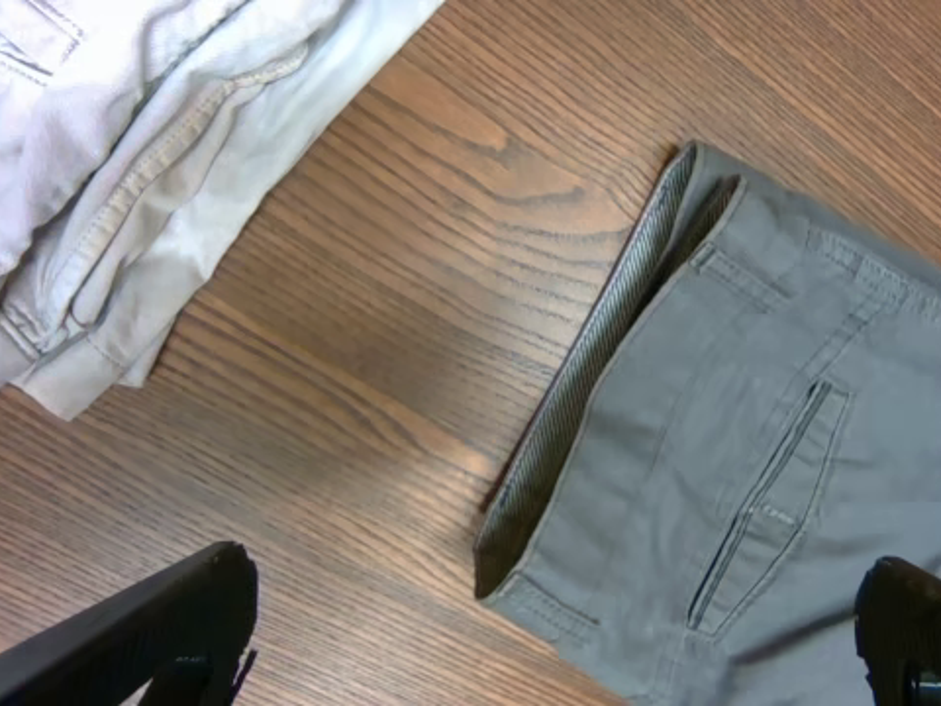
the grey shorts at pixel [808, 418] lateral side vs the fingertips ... Right.
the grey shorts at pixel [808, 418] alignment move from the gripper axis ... 5 in right; 4 in down.
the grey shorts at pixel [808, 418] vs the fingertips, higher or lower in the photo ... Higher.
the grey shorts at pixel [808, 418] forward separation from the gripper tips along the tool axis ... 8 in.
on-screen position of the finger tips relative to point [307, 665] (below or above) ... Above.
